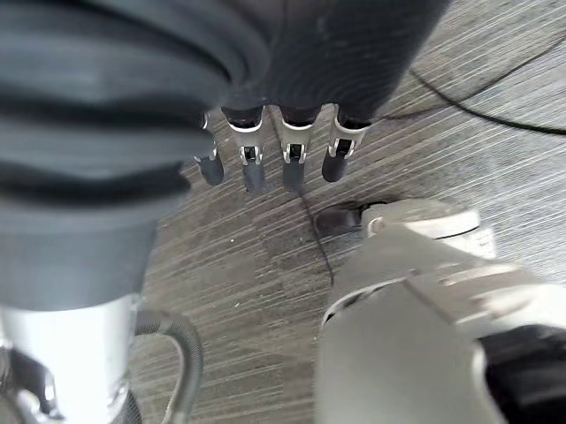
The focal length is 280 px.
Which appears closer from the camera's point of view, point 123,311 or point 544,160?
point 123,311

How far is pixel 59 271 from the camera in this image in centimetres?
5.5

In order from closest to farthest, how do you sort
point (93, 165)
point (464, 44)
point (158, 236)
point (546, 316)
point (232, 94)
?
1. point (93, 165)
2. point (232, 94)
3. point (546, 316)
4. point (464, 44)
5. point (158, 236)

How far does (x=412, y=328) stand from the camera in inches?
5.42

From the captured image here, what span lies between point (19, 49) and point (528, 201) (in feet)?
2.317

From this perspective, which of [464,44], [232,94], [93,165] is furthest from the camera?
[464,44]

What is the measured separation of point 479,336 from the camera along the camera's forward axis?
0.416 feet

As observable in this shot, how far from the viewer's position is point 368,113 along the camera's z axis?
10.9 cm

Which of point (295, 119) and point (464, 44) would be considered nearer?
point (295, 119)

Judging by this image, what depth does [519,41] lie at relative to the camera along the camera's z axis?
476 mm

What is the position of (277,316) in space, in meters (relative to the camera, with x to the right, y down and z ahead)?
(0.017, 0.223, 0.688)

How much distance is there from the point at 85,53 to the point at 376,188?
1.950 feet

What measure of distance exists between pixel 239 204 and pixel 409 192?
0.366m

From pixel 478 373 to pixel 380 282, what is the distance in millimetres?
92

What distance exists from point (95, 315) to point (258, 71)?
0.069 meters

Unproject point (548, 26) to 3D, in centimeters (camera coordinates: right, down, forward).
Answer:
(47.6, -34.3, 46.0)

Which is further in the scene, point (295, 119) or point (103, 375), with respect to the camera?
point (295, 119)

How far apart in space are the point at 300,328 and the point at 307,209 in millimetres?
292

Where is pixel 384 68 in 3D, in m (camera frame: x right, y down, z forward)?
(0.030, -0.042, 0.074)

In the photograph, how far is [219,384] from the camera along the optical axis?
0.768 metres

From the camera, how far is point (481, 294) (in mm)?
144

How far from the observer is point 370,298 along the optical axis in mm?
178

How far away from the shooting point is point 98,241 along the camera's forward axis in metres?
0.057
